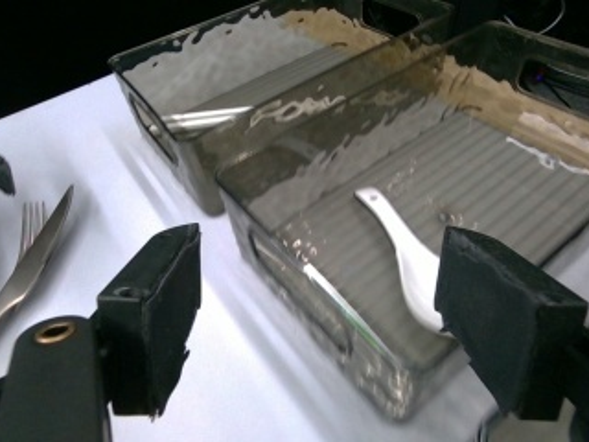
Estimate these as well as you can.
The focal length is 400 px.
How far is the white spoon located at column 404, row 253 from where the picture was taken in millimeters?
254 mm
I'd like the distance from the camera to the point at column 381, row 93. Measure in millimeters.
289 mm
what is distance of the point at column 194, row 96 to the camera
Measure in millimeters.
405 mm
